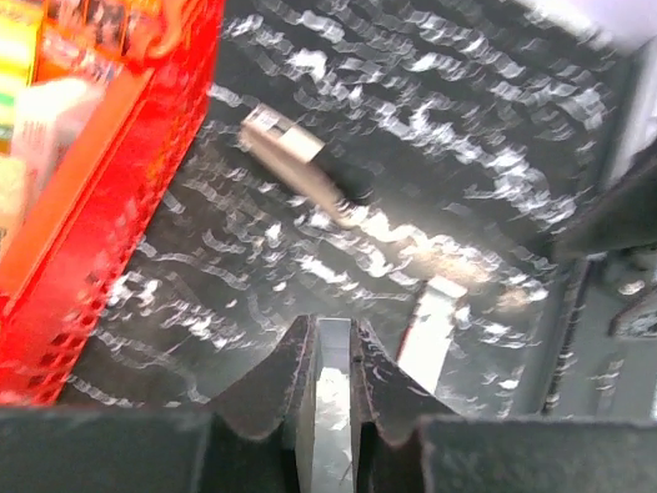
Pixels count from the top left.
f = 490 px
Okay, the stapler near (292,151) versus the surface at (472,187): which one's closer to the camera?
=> Between the stapler near (292,151) and the surface at (472,187), the one more in the foreground is the stapler near (292,151).
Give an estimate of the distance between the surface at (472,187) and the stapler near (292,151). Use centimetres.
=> The vector from the surface at (472,187) to the stapler near (292,151) has a length of 21.2 centimetres.
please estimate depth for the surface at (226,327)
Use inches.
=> From the lens, the surface at (226,327) is about 17.5 inches away.
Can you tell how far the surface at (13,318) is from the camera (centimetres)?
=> The surface at (13,318) sits 22.4 centimetres from the camera.
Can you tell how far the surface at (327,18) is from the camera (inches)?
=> Measured from the camera, the surface at (327,18) is 22.4 inches away.
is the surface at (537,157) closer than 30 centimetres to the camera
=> No
